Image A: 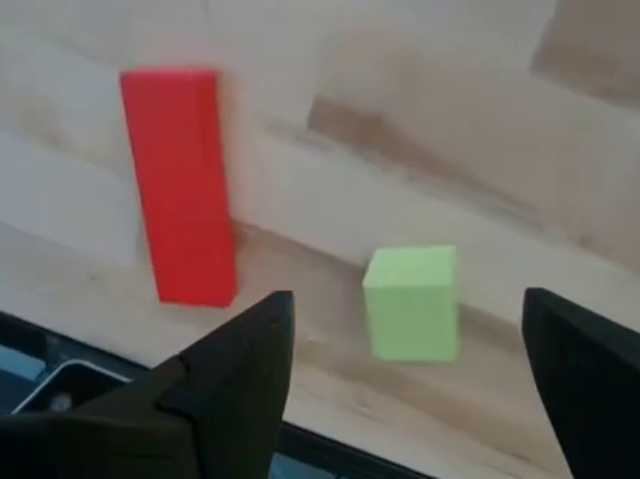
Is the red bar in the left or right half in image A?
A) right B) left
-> B
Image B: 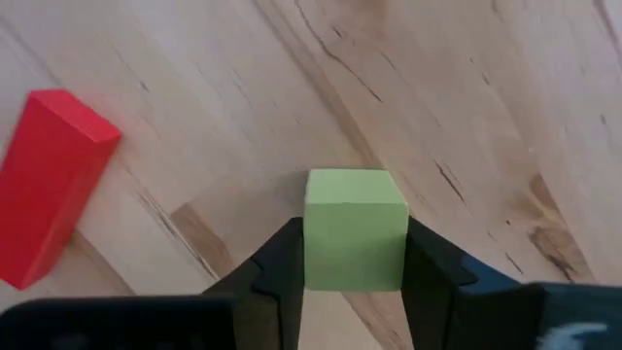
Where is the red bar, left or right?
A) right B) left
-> B
